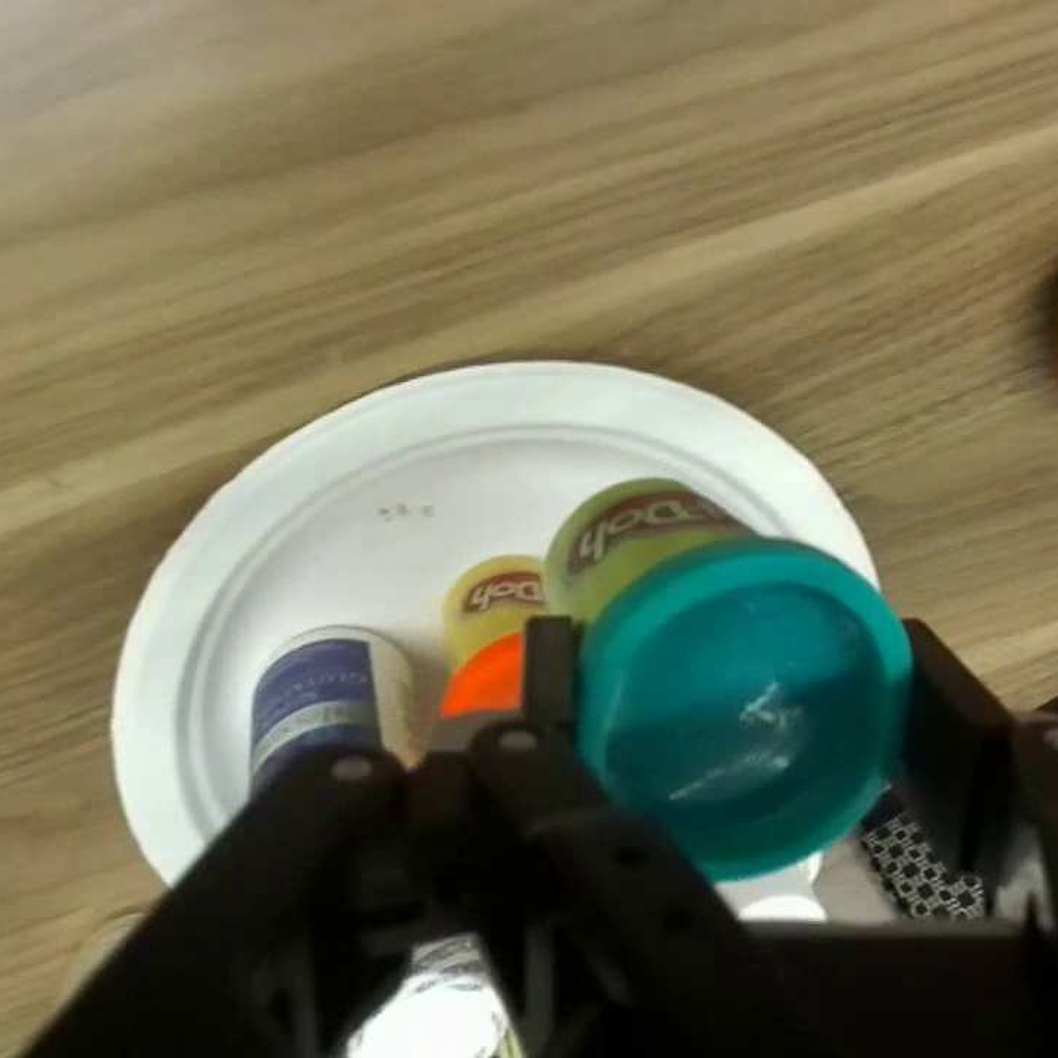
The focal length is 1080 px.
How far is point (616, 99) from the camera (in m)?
0.250
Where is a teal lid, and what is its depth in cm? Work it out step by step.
Pixel: (745, 720)
Edges: (622, 593), (874, 799)
Size in the image = sqrt((874 - 622)**2 + (799 - 593)**2) = 325 px
Real size ~ 4.8 cm
Depth = focal length * real size / size in the image = 1080 * 4.8 / 325 = 16.0 cm
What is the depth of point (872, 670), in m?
0.156
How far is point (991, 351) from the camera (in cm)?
29.9
